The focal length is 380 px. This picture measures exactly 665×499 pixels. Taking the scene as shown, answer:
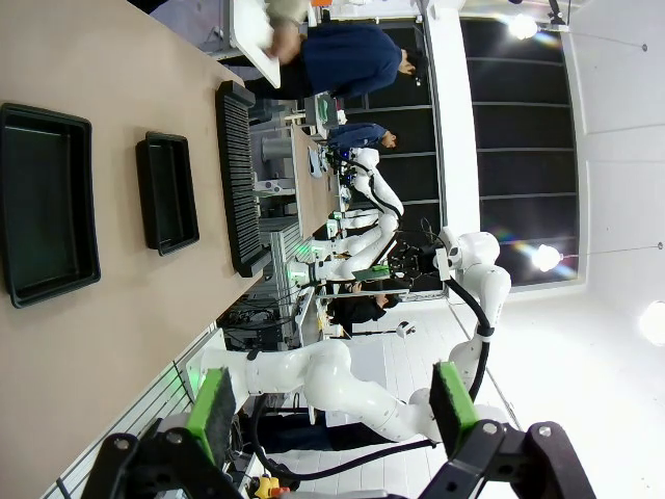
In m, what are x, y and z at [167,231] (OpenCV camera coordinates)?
(-0.281, -0.039, 0.598)

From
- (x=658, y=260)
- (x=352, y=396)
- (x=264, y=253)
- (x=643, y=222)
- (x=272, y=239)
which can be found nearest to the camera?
(x=352, y=396)

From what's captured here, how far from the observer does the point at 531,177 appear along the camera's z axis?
4963 millimetres

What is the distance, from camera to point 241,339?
244.7 centimetres

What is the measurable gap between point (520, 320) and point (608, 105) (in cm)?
317.6

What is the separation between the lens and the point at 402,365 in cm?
410.5

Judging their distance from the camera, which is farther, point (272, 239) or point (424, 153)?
point (424, 153)

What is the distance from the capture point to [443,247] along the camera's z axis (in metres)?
0.88

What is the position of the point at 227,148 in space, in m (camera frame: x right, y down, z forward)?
(-0.252, -0.253, 0.848)

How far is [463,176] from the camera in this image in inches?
198.21

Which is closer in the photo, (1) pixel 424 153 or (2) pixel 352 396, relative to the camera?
(2) pixel 352 396

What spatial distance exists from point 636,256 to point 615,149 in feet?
4.61

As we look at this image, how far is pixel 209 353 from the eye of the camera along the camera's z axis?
3.126 ft

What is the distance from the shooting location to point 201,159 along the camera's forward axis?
74.7 cm

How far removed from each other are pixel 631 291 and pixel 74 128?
540.0 centimetres

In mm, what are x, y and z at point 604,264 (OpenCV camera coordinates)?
(3861, 144, 4375)

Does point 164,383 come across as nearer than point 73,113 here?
No

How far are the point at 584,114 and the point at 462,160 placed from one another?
2054 mm

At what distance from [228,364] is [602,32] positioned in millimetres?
5512

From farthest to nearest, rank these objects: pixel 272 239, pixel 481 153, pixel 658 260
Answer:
pixel 481 153 → pixel 658 260 → pixel 272 239

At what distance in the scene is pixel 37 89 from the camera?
0.953 ft

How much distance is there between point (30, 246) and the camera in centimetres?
29.7

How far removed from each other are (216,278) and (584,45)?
5719mm
